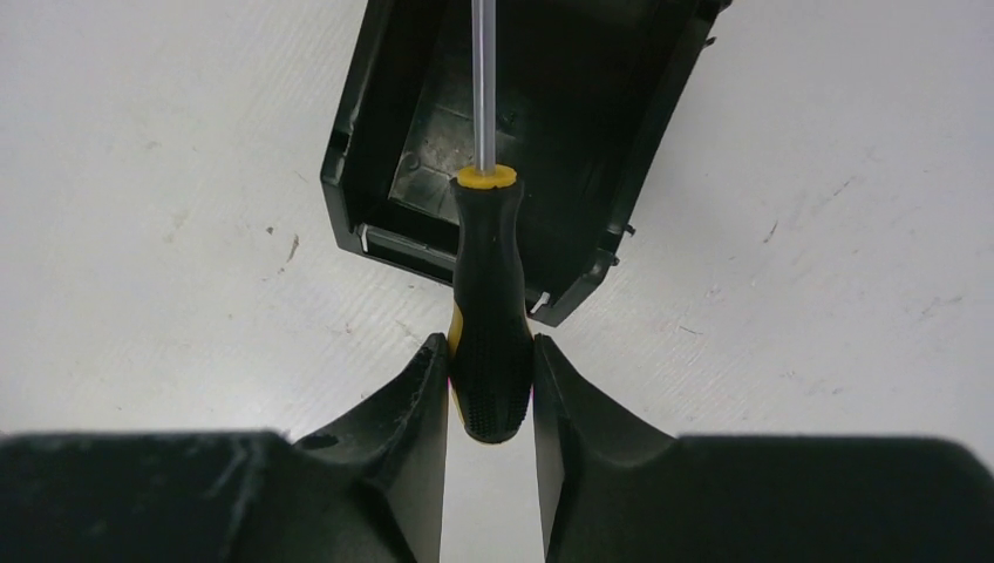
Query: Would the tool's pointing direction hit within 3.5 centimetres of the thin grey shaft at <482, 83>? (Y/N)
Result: N
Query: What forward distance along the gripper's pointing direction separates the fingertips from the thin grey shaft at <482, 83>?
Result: 2.6 centimetres
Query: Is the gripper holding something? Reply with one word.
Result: Yes
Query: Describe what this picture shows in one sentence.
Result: Two dark gripper fingers hold a screwdriver by its black and yellow handle above an open black tray on a scuffed white surface.
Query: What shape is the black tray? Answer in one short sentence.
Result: The part of the tray in view looks roughly rectangular, with raised sides.
